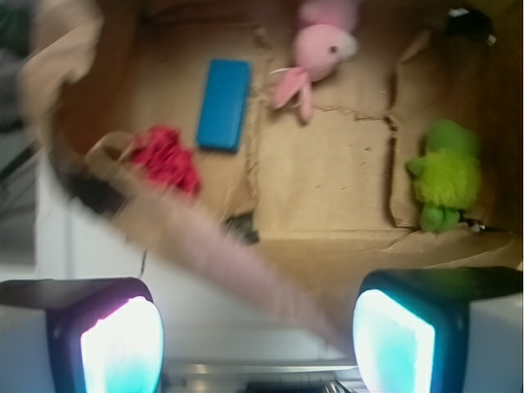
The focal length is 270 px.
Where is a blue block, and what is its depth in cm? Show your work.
Location: (223, 112)
Endpoints: (203, 101), (245, 108)
Size in the image = √((245 − 203)² + (108 − 101)²) = 43 px
Physical size ≈ 3.3 cm
Depth = focal length × physical size / size in the image = 270 × 3.3 / 43 = 20.7 cm
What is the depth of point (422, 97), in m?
0.213
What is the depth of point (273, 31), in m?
0.223
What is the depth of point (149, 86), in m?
0.219
